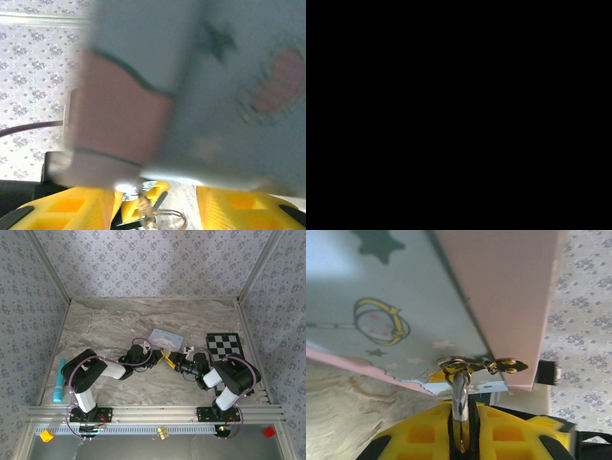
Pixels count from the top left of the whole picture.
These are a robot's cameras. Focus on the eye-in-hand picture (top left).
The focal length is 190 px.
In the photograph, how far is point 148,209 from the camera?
0.10m

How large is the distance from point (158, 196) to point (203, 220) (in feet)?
0.14

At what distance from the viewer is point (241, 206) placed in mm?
72

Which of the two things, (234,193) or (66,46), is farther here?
(66,46)

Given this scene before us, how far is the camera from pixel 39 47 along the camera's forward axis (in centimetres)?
71.1

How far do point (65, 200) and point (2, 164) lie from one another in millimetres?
754

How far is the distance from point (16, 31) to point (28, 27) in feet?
0.15

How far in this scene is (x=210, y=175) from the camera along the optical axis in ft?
0.22

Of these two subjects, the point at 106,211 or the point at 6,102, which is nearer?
the point at 106,211

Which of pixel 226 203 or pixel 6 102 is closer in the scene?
pixel 226 203

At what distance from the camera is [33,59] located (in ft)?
2.31

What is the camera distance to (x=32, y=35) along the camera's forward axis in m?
0.71

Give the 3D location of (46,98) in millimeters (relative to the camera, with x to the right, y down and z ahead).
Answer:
(-407, -63, 701)

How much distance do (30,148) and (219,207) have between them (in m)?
0.77

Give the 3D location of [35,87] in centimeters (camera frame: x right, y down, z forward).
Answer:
(-44.4, -10.3, 69.7)

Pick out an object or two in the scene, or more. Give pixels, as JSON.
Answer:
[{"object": "ring", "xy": [167, 221]}, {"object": "tin", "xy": [229, 86]}]

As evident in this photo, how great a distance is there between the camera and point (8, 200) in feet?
0.58

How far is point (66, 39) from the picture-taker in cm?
73.4
